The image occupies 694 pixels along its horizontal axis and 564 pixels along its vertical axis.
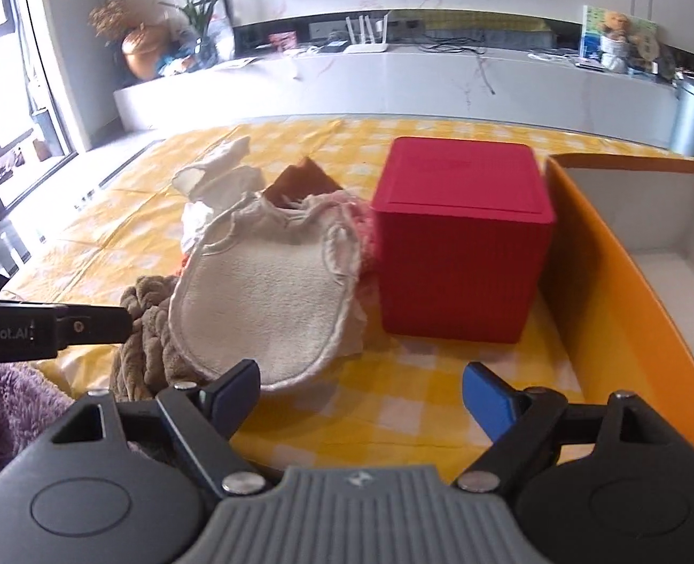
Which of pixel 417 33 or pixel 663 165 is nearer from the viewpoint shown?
pixel 663 165

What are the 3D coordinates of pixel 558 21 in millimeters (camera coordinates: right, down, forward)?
(946, -1178, 1341)

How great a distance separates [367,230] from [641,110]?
1.711 meters

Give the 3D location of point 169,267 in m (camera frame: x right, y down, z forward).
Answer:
(-0.190, -0.014, 0.400)

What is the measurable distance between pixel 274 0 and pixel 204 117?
2.356 ft

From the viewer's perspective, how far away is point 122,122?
2.072 metres

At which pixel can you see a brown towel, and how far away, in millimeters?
[147,335], 259 millimeters

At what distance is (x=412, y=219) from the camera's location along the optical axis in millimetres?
231

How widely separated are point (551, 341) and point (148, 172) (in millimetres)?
639

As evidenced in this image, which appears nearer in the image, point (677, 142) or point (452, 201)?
point (452, 201)

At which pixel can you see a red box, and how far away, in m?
(459, 244), 0.234 m

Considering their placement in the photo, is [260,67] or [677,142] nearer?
[677,142]

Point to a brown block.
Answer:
[299,180]

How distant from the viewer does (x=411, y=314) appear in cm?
28.8

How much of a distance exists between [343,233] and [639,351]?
0.653ft

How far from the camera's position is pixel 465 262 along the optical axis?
24.3 centimetres

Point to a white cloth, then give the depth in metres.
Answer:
(213, 174), 0.326 metres

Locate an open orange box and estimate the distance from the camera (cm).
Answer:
[688,287], 29.2 cm

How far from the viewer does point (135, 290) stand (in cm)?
29.5

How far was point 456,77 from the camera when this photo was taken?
147.3cm

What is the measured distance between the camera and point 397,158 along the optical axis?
279 mm

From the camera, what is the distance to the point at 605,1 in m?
1.167

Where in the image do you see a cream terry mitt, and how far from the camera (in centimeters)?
(262, 297), 26.3 centimeters
